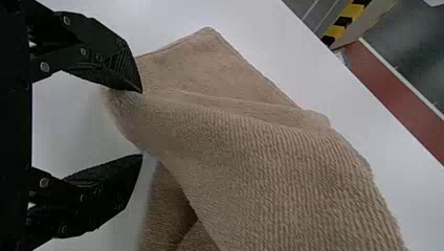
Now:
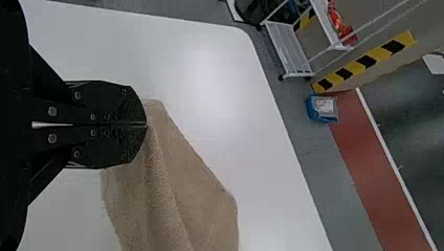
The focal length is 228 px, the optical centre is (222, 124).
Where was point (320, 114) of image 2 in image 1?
hidden
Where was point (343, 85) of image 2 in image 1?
[346, 35]
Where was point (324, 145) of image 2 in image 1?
hidden
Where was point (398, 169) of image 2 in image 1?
[433, 106]
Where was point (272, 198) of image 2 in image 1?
[326, 95]
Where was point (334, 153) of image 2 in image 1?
hidden
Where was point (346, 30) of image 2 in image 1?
out of view
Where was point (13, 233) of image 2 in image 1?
on the gripper
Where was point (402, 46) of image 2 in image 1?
out of view
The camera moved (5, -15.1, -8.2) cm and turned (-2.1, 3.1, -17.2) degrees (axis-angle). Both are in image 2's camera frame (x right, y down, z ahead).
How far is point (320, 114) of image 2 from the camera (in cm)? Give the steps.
In image 1: hidden, so can't triangulate
Depth by eye ≈ 197.1 cm
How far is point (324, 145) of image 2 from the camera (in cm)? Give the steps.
In image 1: hidden, so can't triangulate
Depth by eye ≈ 196.4 cm
